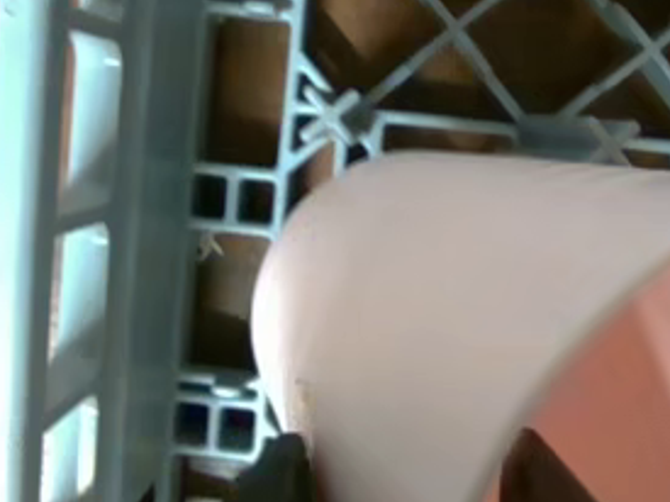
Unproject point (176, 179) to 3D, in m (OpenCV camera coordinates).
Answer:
(-0.042, -0.019, 0.213)

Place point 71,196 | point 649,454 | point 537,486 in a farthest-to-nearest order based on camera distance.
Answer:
point 71,196, point 649,454, point 537,486

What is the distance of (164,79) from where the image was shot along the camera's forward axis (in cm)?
19.8

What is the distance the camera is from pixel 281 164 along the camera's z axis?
0.223 m

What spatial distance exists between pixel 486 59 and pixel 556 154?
0.033 meters

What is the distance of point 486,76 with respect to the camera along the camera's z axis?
217 mm

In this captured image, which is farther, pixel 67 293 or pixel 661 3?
pixel 661 3

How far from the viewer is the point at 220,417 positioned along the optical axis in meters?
0.236

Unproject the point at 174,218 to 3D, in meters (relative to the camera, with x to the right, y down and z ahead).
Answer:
(-0.043, -0.009, 0.215)

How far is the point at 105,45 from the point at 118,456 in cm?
9.8

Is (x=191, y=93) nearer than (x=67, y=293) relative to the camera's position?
No

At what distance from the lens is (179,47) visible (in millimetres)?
205

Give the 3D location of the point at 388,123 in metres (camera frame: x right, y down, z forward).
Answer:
(0.015, -0.036, 0.219)

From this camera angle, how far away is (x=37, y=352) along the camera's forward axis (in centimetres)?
15.3

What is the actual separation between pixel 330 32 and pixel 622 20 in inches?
3.26

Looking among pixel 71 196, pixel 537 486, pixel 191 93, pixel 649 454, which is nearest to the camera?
pixel 537 486

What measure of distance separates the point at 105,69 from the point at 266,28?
6.7cm

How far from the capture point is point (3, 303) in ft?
0.485

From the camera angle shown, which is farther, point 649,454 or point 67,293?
point 67,293

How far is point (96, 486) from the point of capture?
0.189 m

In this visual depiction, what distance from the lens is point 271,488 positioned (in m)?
0.078

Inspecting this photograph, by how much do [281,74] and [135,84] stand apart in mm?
57
